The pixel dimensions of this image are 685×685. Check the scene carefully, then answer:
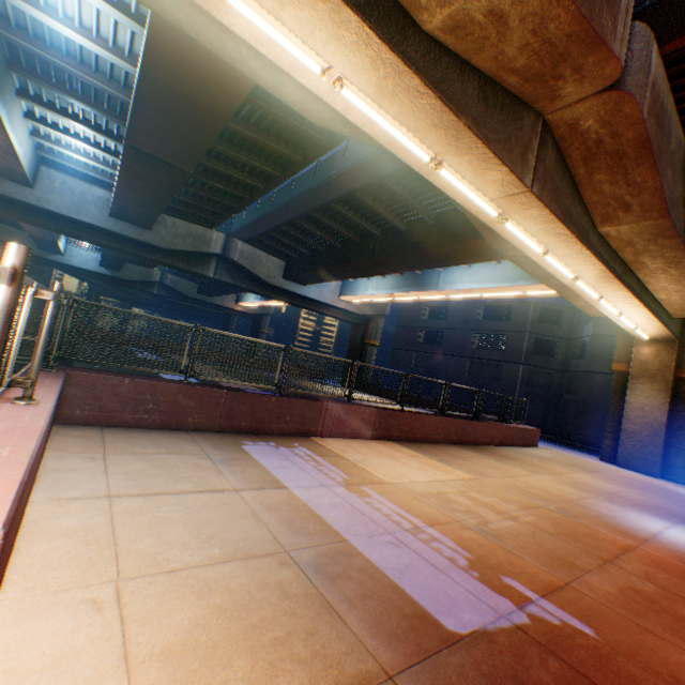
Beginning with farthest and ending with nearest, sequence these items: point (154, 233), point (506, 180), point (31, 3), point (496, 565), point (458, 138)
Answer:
point (154, 233), point (31, 3), point (506, 180), point (458, 138), point (496, 565)

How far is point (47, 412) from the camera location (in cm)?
338

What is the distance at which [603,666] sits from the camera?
9.29 ft

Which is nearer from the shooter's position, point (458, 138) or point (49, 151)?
point (458, 138)

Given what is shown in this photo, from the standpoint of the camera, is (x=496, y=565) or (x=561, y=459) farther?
(x=561, y=459)

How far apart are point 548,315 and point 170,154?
32990mm

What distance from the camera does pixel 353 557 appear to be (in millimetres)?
3680

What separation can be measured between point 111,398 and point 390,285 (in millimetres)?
20424

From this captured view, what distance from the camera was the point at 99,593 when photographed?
2.49m

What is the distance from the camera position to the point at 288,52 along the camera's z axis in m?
4.90

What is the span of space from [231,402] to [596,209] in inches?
389

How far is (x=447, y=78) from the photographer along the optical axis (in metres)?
5.22

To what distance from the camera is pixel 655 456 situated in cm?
1510

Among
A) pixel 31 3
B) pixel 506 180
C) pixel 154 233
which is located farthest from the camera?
pixel 154 233

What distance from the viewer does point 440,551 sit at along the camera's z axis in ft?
13.8

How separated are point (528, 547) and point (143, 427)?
22.5ft

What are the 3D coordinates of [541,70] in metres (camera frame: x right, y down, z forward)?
(3.25, -4.46, 5.61)

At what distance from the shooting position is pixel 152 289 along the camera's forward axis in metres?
45.2

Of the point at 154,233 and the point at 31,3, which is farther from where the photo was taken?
the point at 154,233

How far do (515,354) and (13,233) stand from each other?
52.6 meters

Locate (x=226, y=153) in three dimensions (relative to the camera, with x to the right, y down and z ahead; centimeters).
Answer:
(-443, -720, 1306)

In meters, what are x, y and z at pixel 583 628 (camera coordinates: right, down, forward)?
(2.31, 2.74, 3.28)

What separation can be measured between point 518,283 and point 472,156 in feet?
41.2
